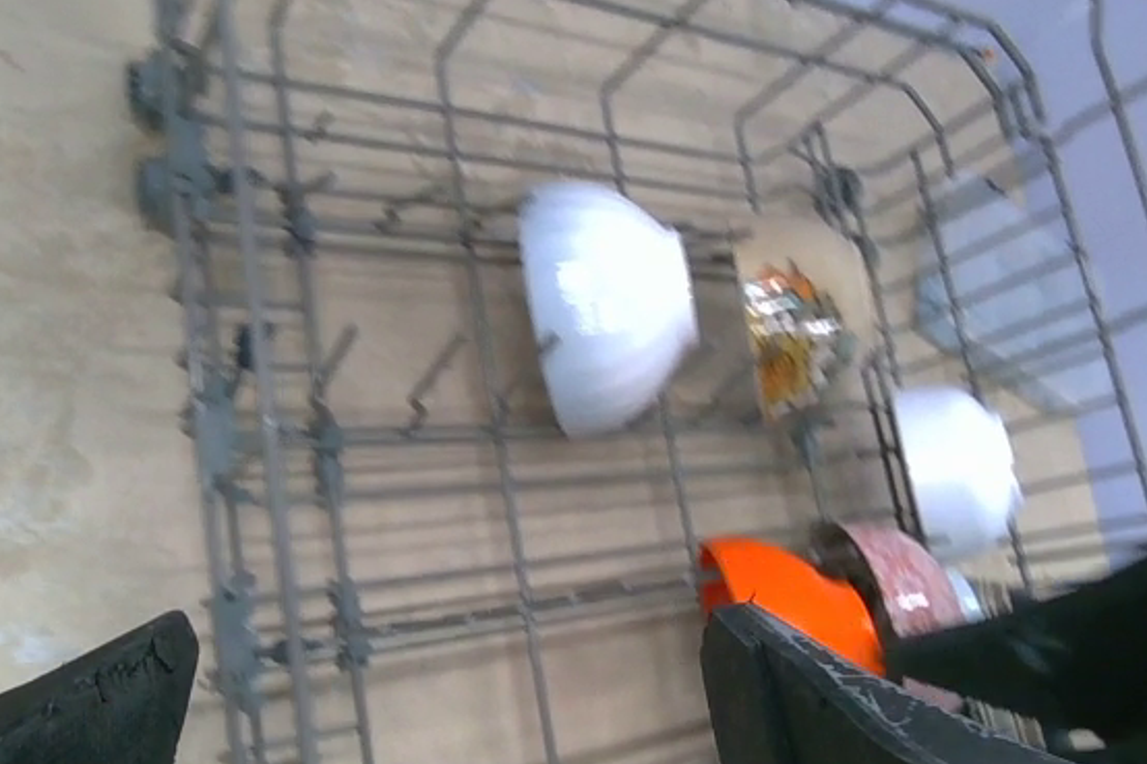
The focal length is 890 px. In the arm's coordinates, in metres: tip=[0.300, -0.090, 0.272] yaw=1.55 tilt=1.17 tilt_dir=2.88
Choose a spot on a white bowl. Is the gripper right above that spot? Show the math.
White bowl: pixel (957, 448)
Spot straight below the gripper: (178, 680)
Error right in the picture ≈ 0.375 m
Error up in the picture ≈ 0.129 m
Picture right, in the arm's axes = (cos(yaw), sin(yaw)) = (cos(1.55), sin(1.55)) = (0.021, 1.000)
Picture up, in the arm's axes = (-sin(yaw), cos(yaw)) = (-1.000, 0.021)
Move = error right · picture right + error up · picture up = 0.375 · (0.021, 1.000) + 0.129 · (-1.000, 0.021) = (-0.121, 0.378) m
Target = tip + move = (0.300, -0.090) + (-0.121, 0.378) = (0.179, 0.288) m
Distance to move = √((-0.121)² + 0.378²) = 0.397 m
Lined up (within 0.02 m)? 0.397 ≥ 0.02, so no
